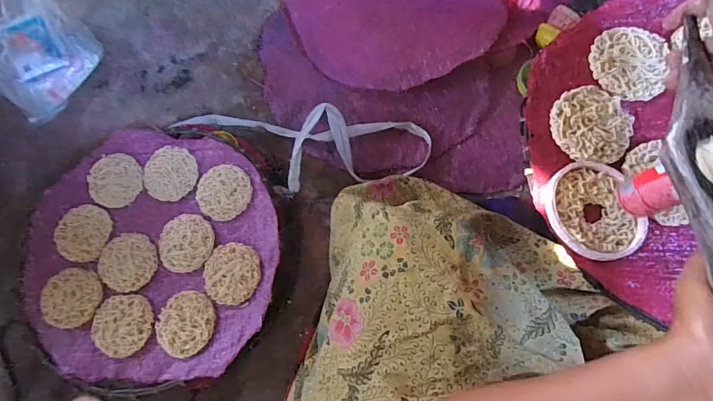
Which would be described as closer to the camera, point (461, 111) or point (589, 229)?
point (589, 229)

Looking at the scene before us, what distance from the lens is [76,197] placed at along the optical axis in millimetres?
583

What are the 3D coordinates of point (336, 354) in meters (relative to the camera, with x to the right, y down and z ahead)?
(-0.021, 0.161, 0.441)

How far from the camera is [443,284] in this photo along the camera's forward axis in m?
0.412

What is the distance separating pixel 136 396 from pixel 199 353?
0.093m

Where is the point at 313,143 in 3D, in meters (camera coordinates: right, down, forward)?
(-0.067, -0.089, 0.622)

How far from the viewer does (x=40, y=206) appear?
574 millimetres

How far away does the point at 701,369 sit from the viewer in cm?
24.8

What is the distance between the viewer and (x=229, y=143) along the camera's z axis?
59.0 cm

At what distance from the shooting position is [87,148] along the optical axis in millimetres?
609

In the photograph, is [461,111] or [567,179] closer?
[567,179]

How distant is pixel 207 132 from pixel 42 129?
26.3cm

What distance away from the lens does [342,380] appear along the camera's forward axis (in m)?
0.425

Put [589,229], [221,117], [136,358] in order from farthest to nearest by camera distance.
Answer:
[221,117] > [136,358] > [589,229]

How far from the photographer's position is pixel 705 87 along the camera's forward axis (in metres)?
0.308

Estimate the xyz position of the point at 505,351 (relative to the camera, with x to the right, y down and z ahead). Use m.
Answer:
(0.143, 0.145, 0.403)

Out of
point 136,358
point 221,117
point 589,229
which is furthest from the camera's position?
point 221,117

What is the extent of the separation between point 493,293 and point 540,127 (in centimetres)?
17.1

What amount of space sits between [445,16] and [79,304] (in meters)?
0.659

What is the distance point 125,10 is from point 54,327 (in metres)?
0.513

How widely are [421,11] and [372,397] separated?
54.7cm

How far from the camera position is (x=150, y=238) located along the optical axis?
0.568 m

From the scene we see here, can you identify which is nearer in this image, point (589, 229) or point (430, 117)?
point (589, 229)
